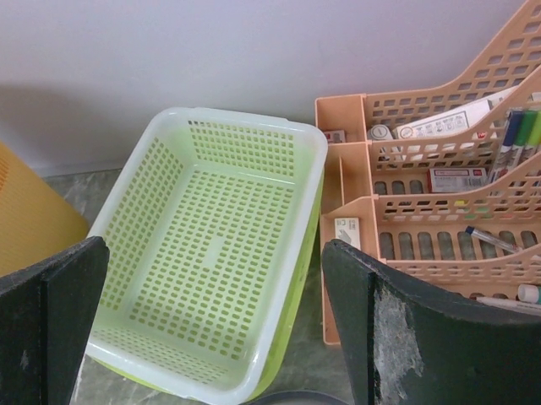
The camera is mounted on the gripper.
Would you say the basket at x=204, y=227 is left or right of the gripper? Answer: Left, that's it.
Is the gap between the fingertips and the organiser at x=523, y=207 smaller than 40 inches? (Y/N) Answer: Y
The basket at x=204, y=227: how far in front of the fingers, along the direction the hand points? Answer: It's 9.7 inches.
